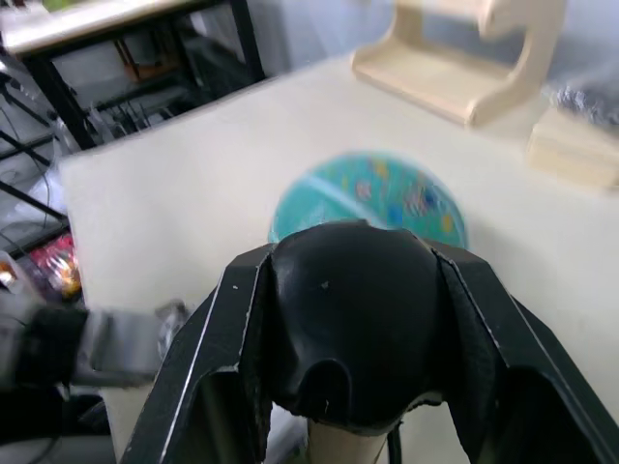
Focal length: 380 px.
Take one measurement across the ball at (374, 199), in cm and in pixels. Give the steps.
Real size: about 15.1 cm
Endpoints: (283, 196), (455, 202)
Apparent size = sqrt((455 - 283)^2 + (202 - 196)^2) = 172 px
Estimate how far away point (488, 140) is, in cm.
58.3
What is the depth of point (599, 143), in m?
0.47
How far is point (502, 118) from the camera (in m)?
0.62
